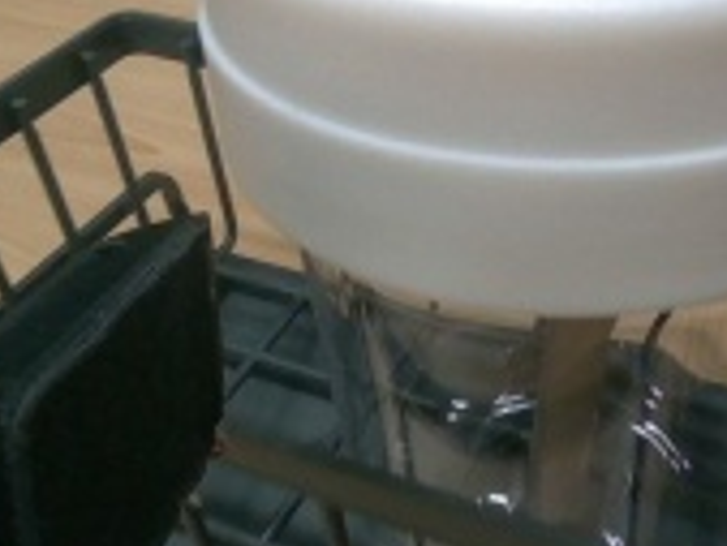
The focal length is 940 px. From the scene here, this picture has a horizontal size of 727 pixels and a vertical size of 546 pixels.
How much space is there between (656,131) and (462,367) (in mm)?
40

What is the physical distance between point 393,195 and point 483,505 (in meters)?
0.043

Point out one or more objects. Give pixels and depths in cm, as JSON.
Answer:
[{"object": "white lid", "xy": [569, 36], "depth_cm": 7.0}]

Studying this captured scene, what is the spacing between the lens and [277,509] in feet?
0.678

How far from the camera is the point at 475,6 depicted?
72 mm

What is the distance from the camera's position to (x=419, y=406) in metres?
0.112

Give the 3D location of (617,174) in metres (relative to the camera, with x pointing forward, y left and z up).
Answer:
(0.075, -0.021, 0.008)

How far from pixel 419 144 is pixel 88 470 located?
3.6cm

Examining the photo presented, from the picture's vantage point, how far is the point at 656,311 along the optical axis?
8.4 centimetres

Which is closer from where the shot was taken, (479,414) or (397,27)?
(397,27)

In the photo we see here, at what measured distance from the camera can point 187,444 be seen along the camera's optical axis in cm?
8.7

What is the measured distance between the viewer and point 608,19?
7.0 cm

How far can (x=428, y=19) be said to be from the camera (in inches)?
2.90

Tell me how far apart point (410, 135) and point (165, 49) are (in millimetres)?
143

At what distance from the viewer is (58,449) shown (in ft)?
0.223

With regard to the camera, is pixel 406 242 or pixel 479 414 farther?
pixel 479 414

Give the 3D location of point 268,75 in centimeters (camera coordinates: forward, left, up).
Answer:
(8.8, 0.8, 1.8)
